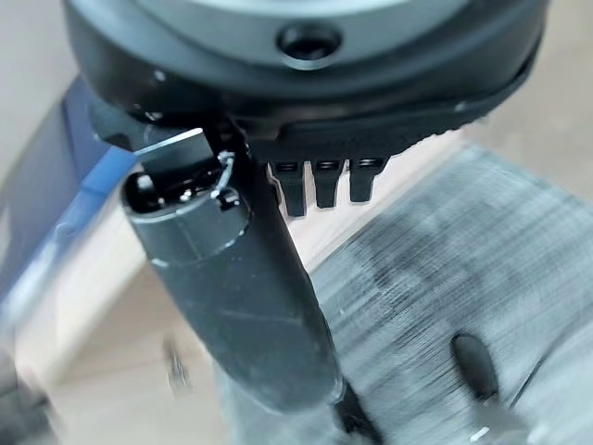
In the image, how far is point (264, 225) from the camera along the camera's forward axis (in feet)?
0.228

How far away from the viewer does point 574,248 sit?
1.597 feet

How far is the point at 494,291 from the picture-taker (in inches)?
20.85

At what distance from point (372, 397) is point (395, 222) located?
378mm

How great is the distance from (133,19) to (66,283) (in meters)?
0.457

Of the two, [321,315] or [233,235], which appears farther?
[321,315]

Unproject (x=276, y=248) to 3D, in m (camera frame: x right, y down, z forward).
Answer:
(-0.005, 0.005, 0.073)

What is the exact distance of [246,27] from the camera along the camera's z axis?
40mm

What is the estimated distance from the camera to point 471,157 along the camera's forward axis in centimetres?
59.2

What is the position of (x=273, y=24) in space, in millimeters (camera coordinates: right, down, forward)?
(-3, -29, 40)

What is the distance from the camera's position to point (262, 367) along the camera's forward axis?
0.286 ft

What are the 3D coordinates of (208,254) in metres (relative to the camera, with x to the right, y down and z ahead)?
(-0.020, 0.005, 0.065)

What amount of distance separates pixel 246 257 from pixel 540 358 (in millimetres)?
632

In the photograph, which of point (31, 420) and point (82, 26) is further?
point (31, 420)

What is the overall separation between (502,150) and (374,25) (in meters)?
0.677

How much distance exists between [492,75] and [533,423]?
65.4 cm

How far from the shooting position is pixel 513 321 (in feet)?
1.664

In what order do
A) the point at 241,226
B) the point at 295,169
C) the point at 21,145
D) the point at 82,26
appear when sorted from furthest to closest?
1. the point at 21,145
2. the point at 295,169
3. the point at 241,226
4. the point at 82,26

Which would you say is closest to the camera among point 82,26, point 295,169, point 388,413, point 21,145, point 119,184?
point 82,26

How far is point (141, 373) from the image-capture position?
59.8cm

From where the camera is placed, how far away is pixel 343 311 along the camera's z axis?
25.76 inches

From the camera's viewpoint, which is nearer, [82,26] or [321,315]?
[82,26]

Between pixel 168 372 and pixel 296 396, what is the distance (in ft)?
2.249
